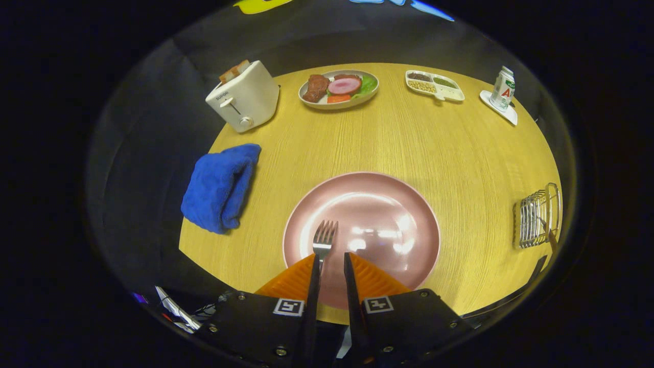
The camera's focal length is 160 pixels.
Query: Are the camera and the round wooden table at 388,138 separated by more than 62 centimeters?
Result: Nope.
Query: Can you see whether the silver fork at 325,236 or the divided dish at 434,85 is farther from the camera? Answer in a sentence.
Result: Checking the silver fork at 325,236 against the divided dish at 434,85, the farther from the camera turns out to be the divided dish.
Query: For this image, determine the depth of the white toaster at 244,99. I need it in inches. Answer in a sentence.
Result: In this image, the depth of the white toaster at 244,99 is roughly 10.5 inches.
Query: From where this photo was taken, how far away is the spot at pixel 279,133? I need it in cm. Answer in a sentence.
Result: The distance between the lens and the spot at pixel 279,133 is 33.4 centimeters.
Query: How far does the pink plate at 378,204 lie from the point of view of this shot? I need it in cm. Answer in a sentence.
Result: In camera coordinates, the pink plate at 378,204 has a depth of 21.6 centimeters.
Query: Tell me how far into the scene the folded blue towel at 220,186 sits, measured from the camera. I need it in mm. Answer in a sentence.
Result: The folded blue towel at 220,186 lies at roughly 225 millimeters from the camera.
